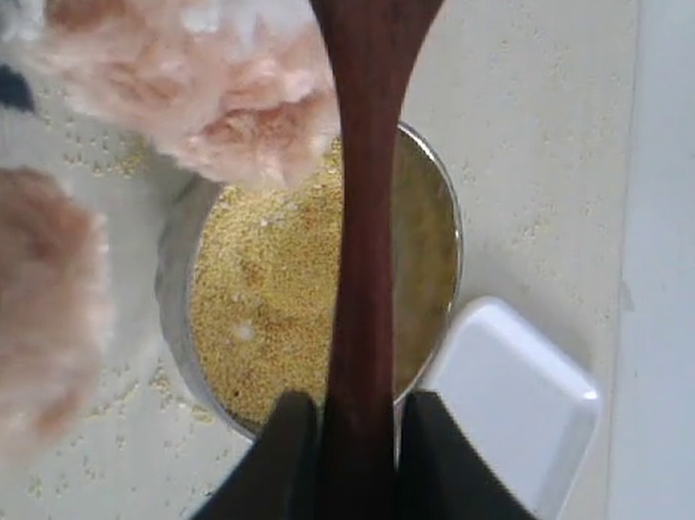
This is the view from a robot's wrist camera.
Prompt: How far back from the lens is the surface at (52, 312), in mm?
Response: It's about 106 mm away.

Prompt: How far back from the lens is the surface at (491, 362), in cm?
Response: Roughly 46.7 cm from the viewpoint.

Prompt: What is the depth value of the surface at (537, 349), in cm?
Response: 49.0 cm from the camera.

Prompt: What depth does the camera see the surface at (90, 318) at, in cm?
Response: I'd estimate 11.2 cm.

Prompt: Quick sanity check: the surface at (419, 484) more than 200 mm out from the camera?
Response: Nope

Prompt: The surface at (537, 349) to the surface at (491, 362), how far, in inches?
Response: They're about 1.7 in apart.

